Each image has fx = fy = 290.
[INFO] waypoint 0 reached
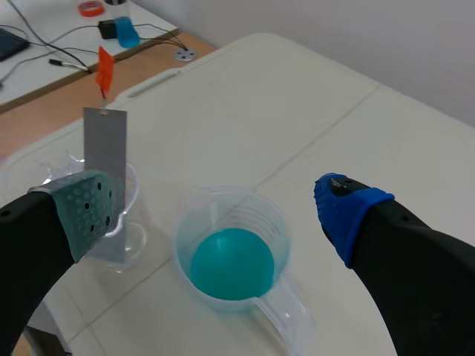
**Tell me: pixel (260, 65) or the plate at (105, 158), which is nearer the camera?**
the plate at (105, 158)

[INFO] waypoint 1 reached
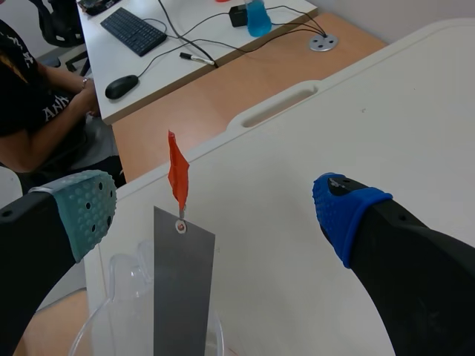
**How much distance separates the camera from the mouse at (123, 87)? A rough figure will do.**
83 centimeters

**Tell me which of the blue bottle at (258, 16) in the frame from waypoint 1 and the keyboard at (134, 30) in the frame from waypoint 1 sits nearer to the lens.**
the blue bottle

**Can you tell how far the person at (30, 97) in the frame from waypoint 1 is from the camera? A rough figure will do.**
82 centimeters

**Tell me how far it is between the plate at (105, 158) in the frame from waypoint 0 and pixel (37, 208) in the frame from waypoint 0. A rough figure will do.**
20 centimeters

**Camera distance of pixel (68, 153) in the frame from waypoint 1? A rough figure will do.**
94 centimeters

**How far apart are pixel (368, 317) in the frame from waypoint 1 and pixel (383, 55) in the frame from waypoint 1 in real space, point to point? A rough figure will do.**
30 centimeters

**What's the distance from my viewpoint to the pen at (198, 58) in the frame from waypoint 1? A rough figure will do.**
83 centimeters

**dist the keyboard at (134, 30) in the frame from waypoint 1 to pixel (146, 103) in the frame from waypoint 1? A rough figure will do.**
39 centimeters

